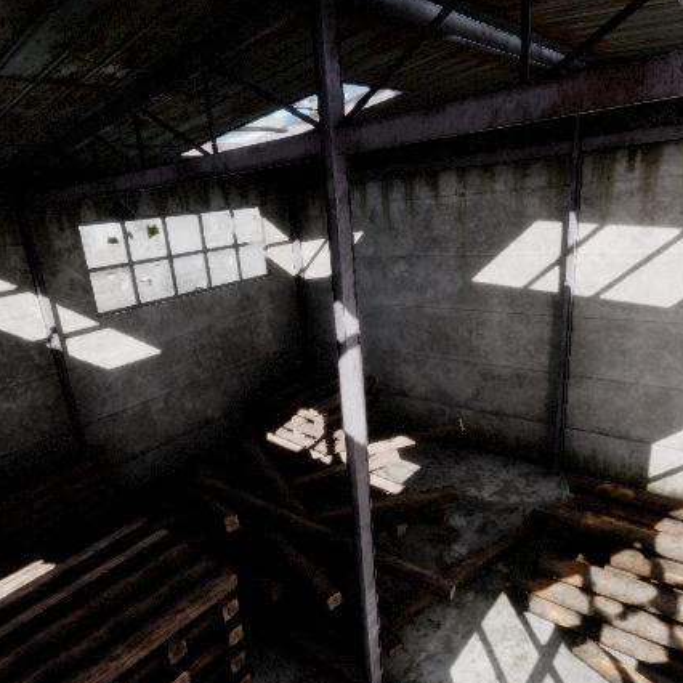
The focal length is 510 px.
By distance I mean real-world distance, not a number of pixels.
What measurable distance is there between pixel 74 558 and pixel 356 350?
5.62m

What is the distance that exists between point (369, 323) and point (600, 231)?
20.7 feet

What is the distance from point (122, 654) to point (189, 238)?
26.7 metres

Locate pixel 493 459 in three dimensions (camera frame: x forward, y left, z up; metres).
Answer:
(13.56, -3.90, -3.12)

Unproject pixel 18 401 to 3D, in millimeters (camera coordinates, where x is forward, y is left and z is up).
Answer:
(10076, 6713, -1260)

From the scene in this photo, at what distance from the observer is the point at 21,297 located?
10.00 meters

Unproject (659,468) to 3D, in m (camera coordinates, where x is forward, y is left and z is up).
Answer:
(11.44, -6.79, -2.79)

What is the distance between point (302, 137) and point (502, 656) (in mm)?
7807

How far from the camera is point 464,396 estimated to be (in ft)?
45.6

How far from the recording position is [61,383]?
10746 mm

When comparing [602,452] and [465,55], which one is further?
[602,452]

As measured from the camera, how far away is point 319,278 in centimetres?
1593

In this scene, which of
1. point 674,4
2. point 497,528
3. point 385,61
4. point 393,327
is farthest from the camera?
point 393,327

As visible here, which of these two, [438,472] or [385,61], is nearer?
[385,61]

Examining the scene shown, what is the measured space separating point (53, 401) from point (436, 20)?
10267 mm

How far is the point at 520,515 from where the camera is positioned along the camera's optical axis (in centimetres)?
1115

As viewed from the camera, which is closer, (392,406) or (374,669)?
(374,669)

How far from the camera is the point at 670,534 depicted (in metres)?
7.58

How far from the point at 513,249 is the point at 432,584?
7709 mm

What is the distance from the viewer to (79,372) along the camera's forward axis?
36.2 ft

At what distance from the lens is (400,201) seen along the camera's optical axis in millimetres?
13628

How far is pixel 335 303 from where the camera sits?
17.4 feet

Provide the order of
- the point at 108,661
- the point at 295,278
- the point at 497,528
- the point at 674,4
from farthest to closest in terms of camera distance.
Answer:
the point at 295,278
the point at 497,528
the point at 674,4
the point at 108,661
